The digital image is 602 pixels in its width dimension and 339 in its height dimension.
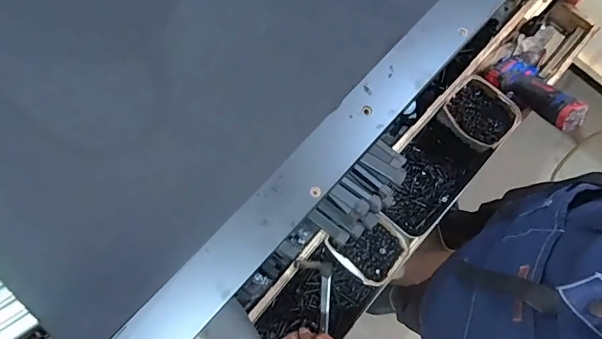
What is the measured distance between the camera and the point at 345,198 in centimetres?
67.3

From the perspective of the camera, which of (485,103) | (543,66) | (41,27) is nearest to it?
(41,27)

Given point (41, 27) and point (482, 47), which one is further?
point (482, 47)

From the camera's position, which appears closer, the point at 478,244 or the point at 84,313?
the point at 84,313

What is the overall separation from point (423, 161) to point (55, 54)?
0.604m

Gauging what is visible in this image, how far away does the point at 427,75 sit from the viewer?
482 millimetres

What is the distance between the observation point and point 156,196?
1.834ft

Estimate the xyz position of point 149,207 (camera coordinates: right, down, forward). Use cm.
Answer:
(-19.8, 5.0, 55.2)

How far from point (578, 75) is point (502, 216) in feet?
3.478

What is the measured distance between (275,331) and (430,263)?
0.714m

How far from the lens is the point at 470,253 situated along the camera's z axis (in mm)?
627

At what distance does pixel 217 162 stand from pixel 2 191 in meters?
0.251

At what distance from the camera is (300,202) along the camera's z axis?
45.5 cm

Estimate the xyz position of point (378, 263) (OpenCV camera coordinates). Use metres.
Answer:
(0.133, 0.162, 0.729)

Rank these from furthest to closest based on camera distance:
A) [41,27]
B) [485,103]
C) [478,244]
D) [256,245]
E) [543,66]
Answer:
[543,66]
[485,103]
[478,244]
[41,27]
[256,245]

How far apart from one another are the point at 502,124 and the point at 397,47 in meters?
0.395

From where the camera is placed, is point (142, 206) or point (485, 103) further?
point (485, 103)

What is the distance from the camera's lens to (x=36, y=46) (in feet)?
1.717

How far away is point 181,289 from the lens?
437 mm

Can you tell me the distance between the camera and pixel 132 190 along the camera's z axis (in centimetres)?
55.0

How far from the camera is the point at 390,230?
73.4cm

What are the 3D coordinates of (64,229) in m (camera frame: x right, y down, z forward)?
(-0.278, 0.070, 0.497)

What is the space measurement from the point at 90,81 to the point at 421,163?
0.559 meters
